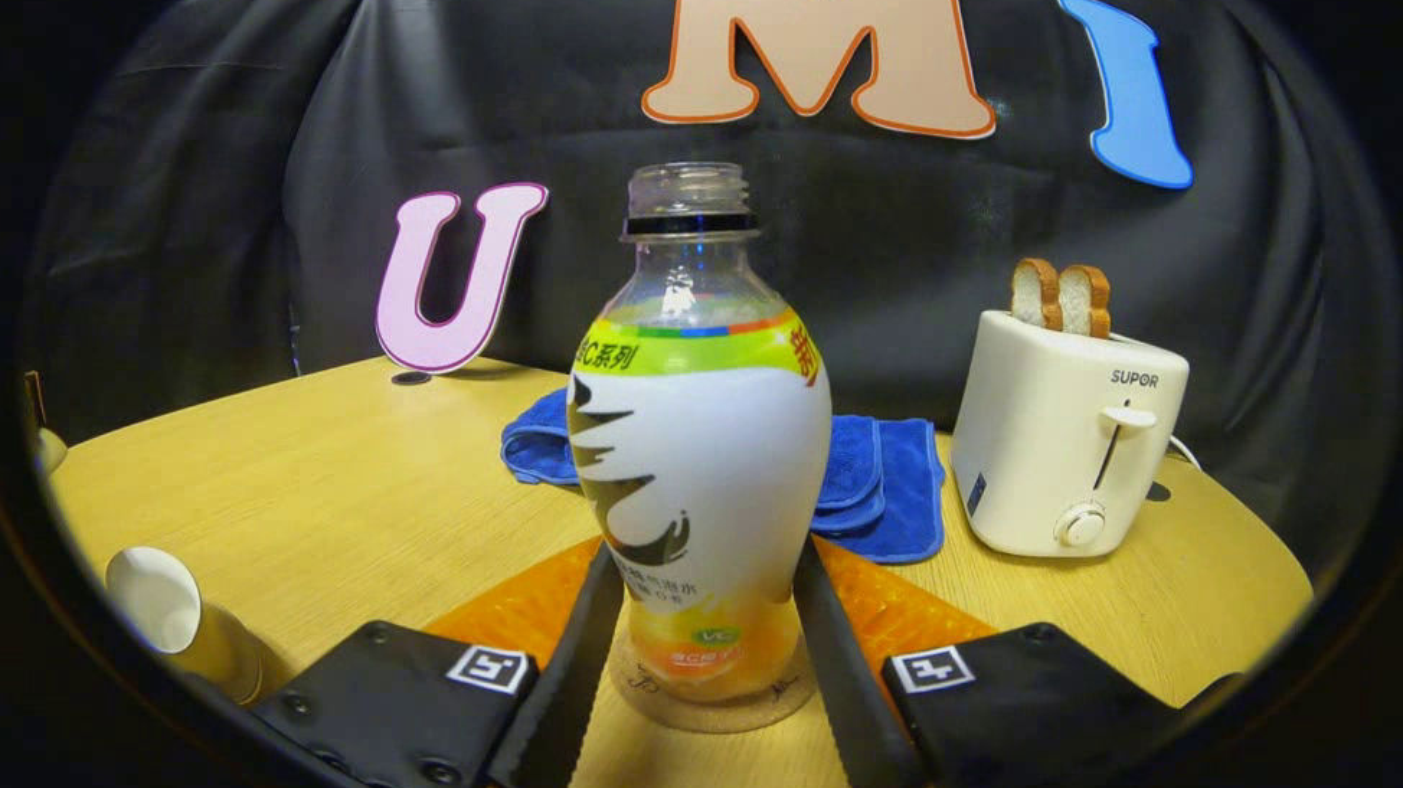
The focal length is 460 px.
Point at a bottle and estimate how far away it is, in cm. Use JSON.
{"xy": [697, 383], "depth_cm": 8.2}
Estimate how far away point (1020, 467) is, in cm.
19.1
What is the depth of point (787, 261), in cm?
39.3
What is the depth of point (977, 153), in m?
0.310
